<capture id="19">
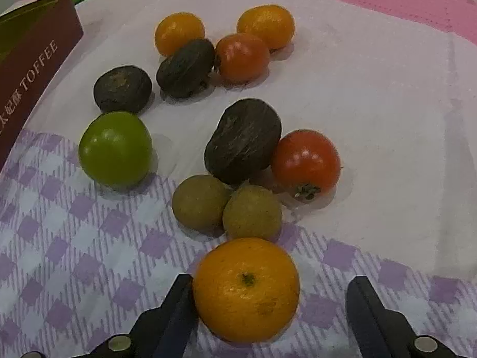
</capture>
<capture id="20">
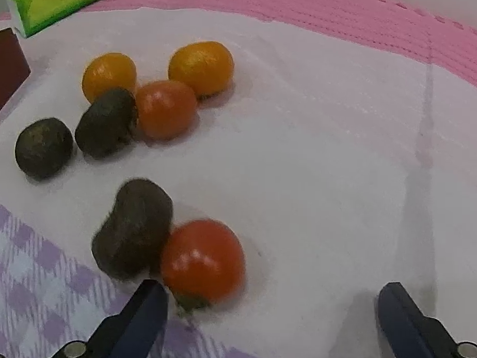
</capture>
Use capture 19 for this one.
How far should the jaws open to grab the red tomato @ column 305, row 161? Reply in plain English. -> Around 2.9 cm, I'd say.
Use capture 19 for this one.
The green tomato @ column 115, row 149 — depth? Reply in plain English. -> 12.8 cm.
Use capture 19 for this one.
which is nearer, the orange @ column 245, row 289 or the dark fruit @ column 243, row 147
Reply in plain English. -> the orange
